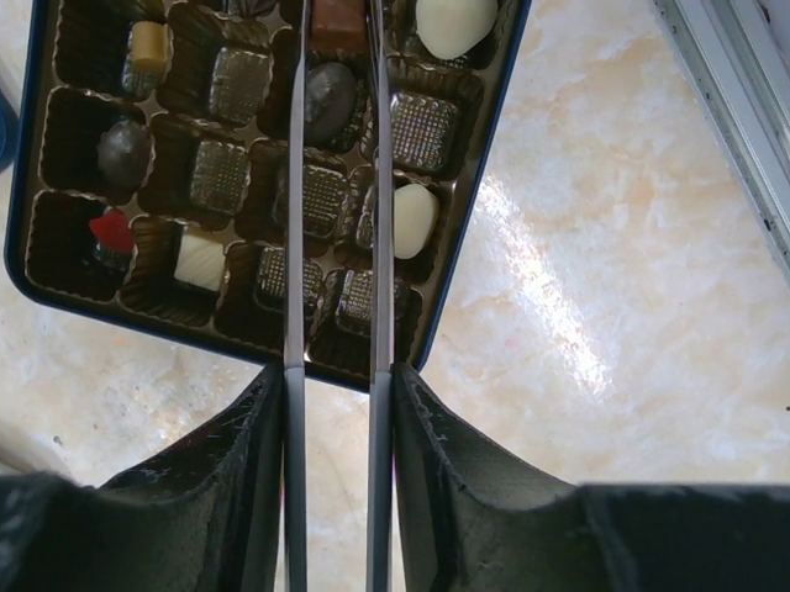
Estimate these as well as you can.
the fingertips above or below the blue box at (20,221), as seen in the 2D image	below
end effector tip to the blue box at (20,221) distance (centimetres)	16.7
